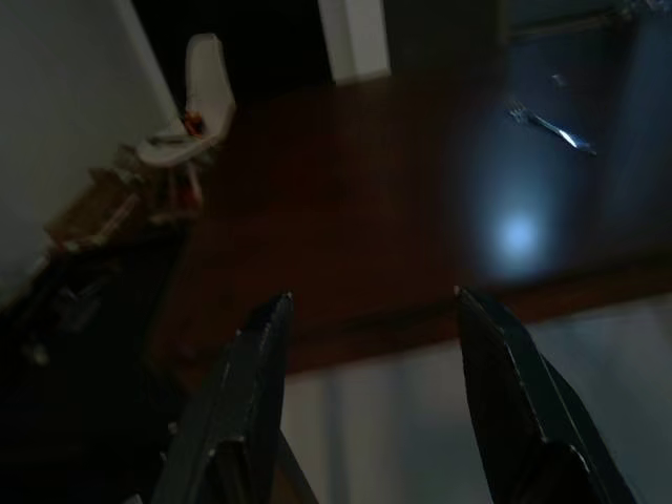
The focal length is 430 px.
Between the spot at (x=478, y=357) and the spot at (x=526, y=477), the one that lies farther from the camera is the spot at (x=478, y=357).
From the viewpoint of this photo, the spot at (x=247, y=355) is 82 millimeters away.
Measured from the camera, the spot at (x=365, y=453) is 898 millimeters away.
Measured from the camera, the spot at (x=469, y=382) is 100 millimeters away.
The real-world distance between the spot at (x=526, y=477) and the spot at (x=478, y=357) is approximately 26 millimeters.
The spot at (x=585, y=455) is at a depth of 63 millimeters.
